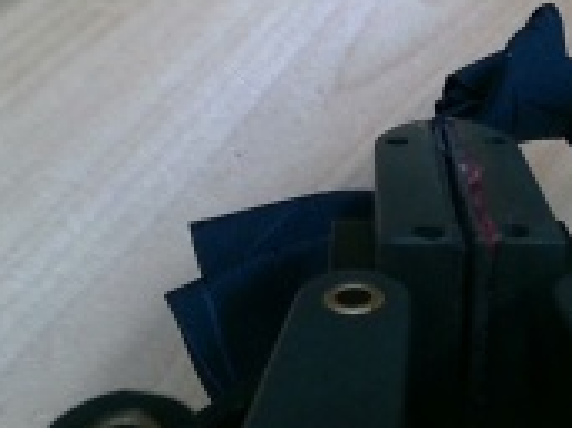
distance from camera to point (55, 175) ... 15.1 centimeters
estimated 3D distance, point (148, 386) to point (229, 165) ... 4.6 centimeters
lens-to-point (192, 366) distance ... 12.2 centimeters
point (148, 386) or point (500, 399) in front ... point (500, 399)
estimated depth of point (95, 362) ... 13.8 centimeters
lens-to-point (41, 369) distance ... 13.8 centimeters
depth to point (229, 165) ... 15.0 centimeters
